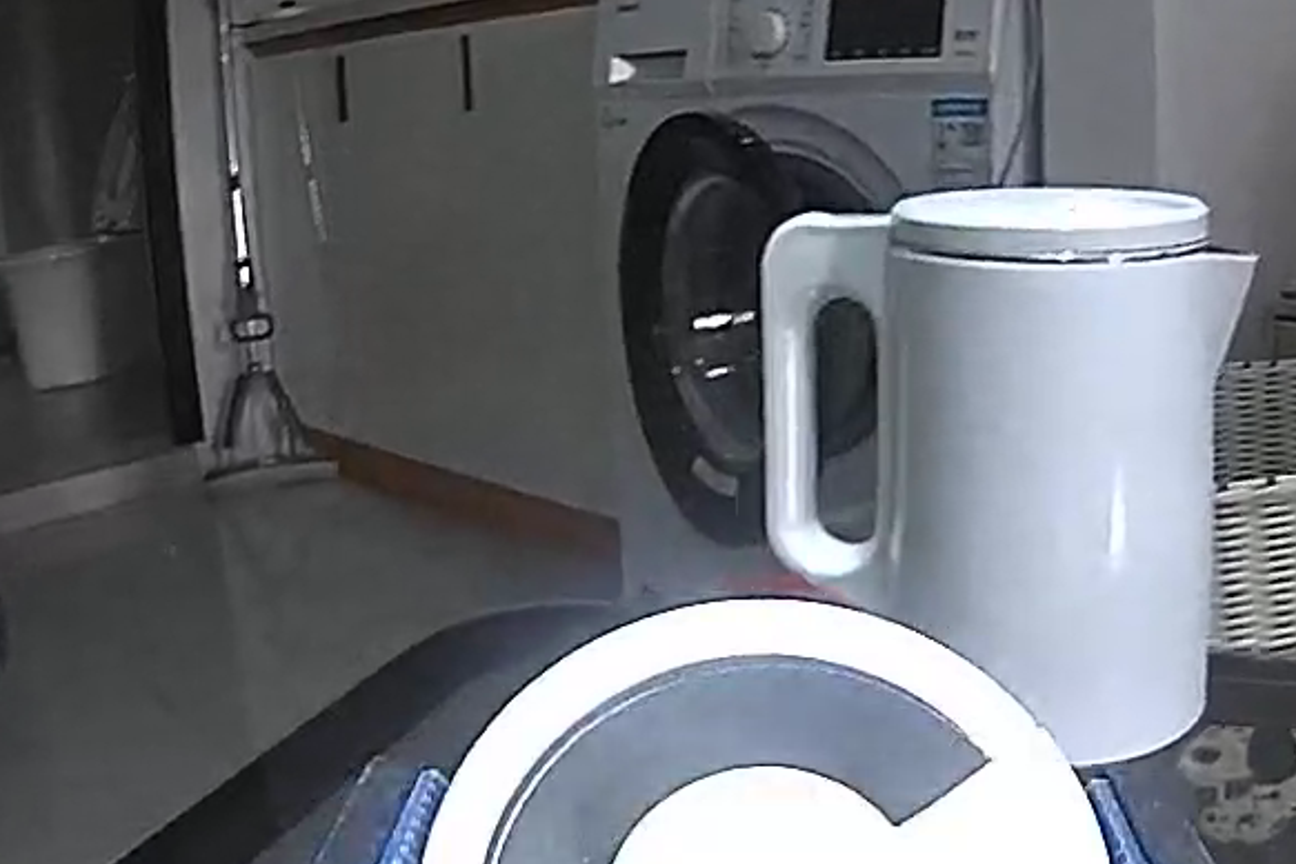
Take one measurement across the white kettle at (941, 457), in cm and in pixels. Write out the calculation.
Actual size ≈ 19.8 cm
Edges: (760, 436), (1217, 491)
Apparent size = √((1217 − 760)² + (491 − 436)²) = 460 px
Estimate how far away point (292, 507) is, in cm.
239.9
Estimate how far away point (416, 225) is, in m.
2.206
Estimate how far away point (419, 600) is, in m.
1.940
